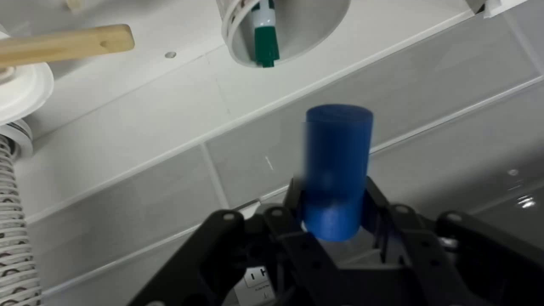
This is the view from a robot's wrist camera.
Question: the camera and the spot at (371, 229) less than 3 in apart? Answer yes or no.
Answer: No.

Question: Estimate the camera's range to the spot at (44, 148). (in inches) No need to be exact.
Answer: About 17 in.

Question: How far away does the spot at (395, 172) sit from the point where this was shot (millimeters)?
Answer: About 371 mm.

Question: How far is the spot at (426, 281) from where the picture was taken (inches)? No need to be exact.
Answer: About 3 in.

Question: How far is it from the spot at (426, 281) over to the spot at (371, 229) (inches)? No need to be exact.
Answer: About 3 in.

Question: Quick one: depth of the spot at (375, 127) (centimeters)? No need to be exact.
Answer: About 38 cm.

